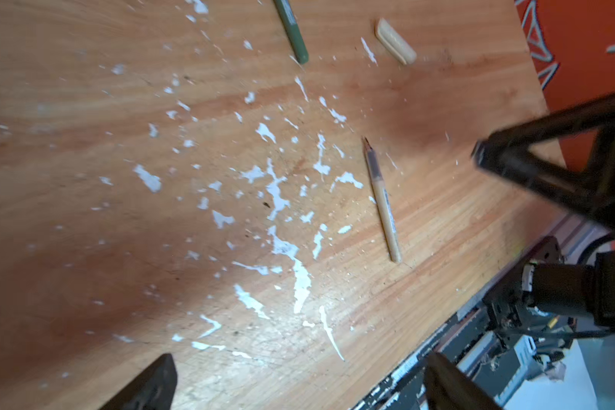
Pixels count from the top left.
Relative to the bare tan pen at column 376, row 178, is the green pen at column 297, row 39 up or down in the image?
up
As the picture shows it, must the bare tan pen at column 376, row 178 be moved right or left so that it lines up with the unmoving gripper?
left
